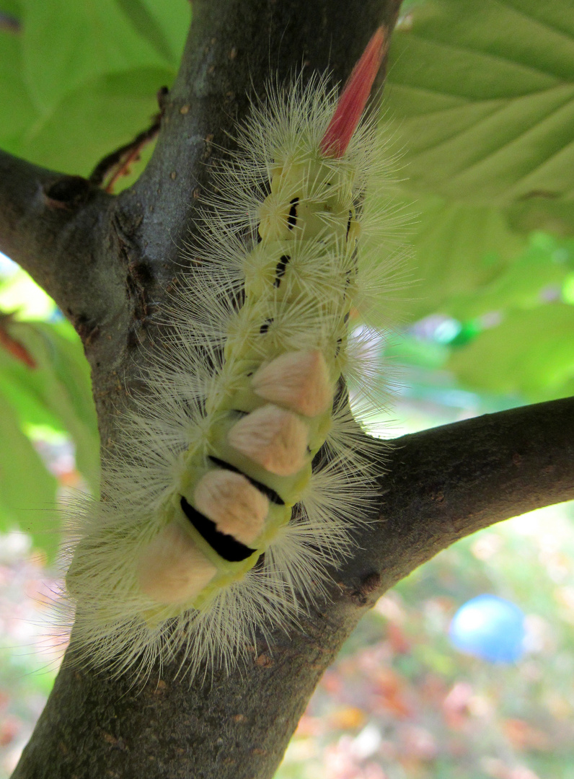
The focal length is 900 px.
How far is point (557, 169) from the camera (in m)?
0.844
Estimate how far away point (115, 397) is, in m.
0.601
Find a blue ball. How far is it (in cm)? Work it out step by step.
Location: (489, 630)
Opposite edges: (453, 617), (523, 641)
Size in the image = √((523 − 453)² + (641 − 617)²) = 74 px
True size ≈ 19.0 cm
Distance from the camera = focal length × true size / size in the image = 900 × 19.0 / 74 = 231.1 cm
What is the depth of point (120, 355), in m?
0.599
